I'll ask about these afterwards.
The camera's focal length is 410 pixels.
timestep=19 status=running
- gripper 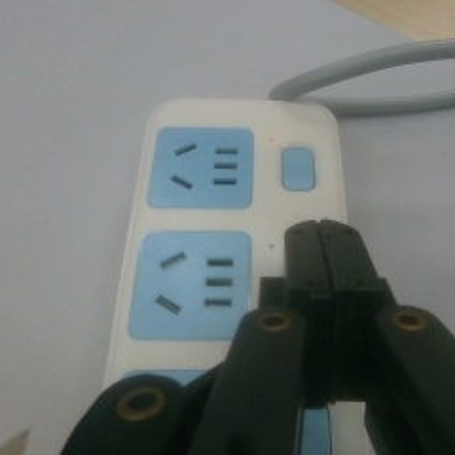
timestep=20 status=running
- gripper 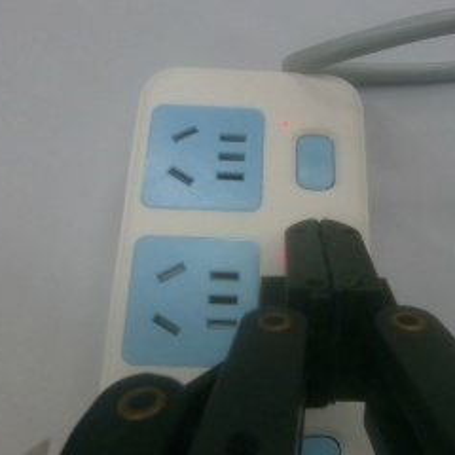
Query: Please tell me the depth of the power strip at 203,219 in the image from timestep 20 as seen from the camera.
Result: 11.6 centimeters
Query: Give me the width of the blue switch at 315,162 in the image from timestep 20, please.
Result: 1.1 centimeters
